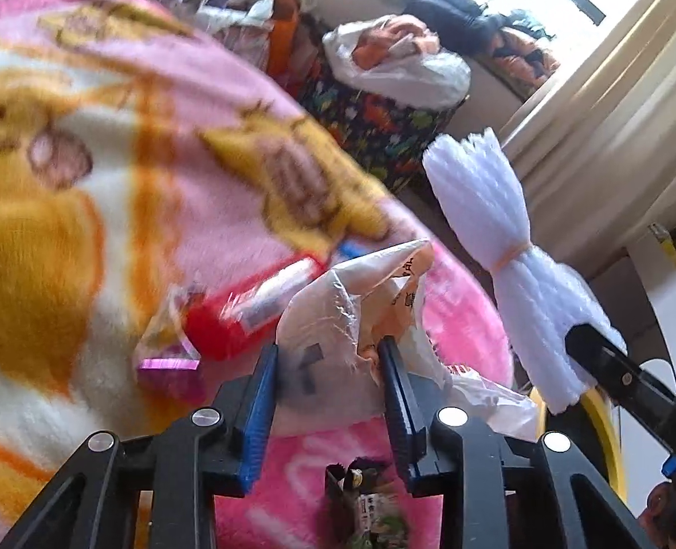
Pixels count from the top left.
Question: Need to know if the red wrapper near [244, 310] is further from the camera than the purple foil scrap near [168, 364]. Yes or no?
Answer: Yes.

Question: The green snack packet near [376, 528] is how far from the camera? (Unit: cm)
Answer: Roughly 13.5 cm.

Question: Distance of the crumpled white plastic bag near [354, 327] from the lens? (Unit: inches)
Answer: Close to 4.2 in.

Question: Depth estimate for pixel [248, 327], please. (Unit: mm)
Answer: Estimated at 164 mm.

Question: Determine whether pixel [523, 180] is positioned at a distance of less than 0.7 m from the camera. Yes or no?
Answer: No.

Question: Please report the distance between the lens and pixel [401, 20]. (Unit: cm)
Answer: About 92.5 cm from the camera.

